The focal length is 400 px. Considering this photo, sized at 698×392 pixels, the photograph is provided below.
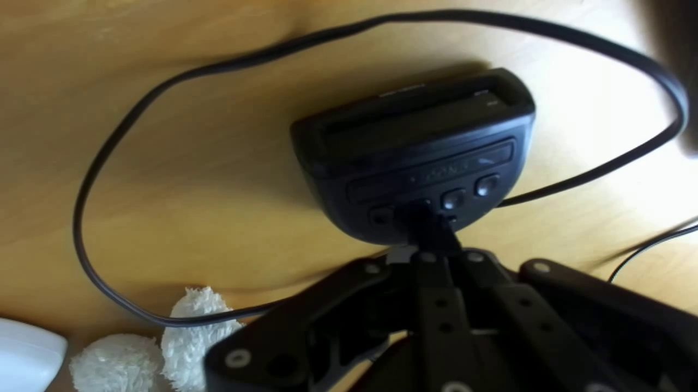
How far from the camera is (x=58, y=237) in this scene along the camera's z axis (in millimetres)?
178

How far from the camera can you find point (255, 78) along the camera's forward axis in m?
0.16

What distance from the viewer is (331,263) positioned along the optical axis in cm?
21.8

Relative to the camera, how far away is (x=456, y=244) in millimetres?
139

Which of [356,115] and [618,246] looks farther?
[618,246]

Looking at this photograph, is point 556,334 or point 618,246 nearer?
point 556,334

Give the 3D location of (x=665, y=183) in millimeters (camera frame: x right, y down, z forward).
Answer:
(189, -8, 240)

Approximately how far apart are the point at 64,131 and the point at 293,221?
10.1 centimetres

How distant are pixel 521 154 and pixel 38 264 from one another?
0.22 m

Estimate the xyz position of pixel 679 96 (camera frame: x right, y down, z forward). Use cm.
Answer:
(9.9, -3.0, 12.1)

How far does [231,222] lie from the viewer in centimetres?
19.3

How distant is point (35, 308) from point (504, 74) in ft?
0.79

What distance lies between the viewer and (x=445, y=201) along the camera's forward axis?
163mm

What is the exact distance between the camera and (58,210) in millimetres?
173

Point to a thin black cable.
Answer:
(78, 217)

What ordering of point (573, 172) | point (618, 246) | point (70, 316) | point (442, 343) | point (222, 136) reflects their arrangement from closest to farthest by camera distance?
point (442, 343)
point (222, 136)
point (70, 316)
point (573, 172)
point (618, 246)

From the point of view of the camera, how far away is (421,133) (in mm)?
149

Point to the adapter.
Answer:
(415, 136)

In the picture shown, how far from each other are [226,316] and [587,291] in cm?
15.4
